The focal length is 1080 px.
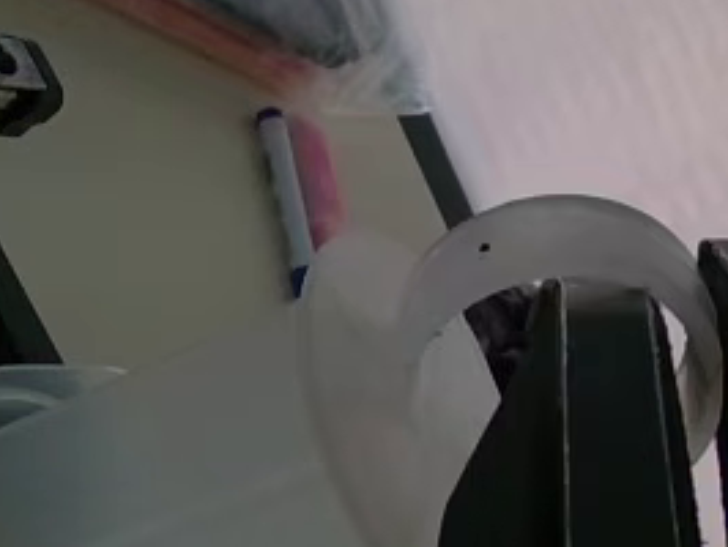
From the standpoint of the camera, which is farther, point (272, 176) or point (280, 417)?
point (272, 176)

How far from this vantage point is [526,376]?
0.245 feet

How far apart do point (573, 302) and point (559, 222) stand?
1.5 cm

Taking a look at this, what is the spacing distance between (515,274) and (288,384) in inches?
1.26

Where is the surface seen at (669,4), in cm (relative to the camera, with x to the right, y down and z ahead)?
(23.3, -20.6, 80.4)

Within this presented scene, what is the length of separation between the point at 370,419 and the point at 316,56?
0.482m

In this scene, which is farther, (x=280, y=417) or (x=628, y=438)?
(x=280, y=417)

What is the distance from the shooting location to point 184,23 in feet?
1.759

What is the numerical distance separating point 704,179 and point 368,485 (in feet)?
2.447

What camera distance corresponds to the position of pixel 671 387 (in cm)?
7.1

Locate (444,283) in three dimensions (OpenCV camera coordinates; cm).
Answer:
(0.8, 0.1, 10.0)

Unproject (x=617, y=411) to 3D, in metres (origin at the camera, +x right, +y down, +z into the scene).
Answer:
(0.016, 0.009, 0.069)

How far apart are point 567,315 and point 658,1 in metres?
0.789

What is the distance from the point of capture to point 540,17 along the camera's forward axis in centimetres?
87.2

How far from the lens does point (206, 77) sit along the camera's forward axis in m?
0.566

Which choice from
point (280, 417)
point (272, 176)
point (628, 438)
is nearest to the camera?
point (628, 438)

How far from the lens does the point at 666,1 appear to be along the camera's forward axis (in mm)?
805

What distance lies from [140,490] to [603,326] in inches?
2.65

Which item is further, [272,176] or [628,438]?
[272,176]

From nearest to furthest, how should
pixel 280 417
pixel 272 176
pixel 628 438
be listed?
pixel 628 438, pixel 280 417, pixel 272 176

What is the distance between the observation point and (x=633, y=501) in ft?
0.207

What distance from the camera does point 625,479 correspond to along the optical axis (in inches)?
2.53

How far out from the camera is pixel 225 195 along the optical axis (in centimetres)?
53.5
